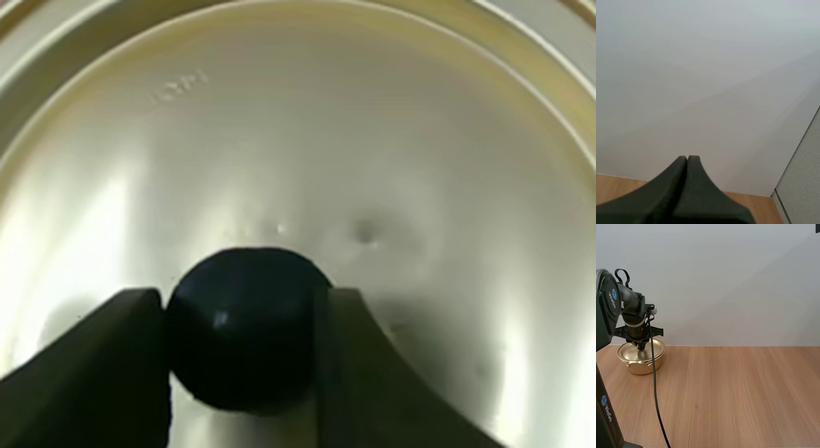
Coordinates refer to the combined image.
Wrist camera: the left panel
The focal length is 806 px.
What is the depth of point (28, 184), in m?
0.155
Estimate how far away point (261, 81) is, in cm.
15.5
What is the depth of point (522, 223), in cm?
14.7
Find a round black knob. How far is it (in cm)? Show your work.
Pixel: (245, 324)
Endpoints: (228, 409), (256, 248)
Apparent size = √((256 - 228)² + (409 - 248)²) = 163 px
Actual size ≈ 2.5 cm
Distance = focal length · actual size / apparent size = 806 · 2.5 / 163 = 12.4 cm
